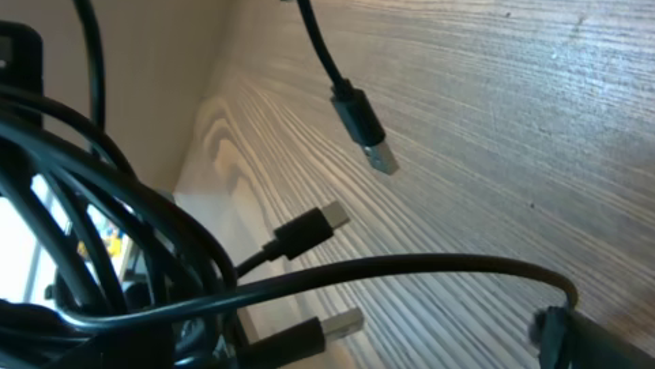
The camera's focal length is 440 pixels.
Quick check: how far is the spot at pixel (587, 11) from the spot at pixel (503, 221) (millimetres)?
around 111 mm
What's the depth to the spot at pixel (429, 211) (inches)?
around 10.8 in
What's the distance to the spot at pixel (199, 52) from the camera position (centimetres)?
around 82.3 cm
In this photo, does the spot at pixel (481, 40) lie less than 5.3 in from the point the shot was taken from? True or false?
false
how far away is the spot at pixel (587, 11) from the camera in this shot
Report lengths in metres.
around 0.200 m
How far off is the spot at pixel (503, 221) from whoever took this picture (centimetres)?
around 22.4 cm
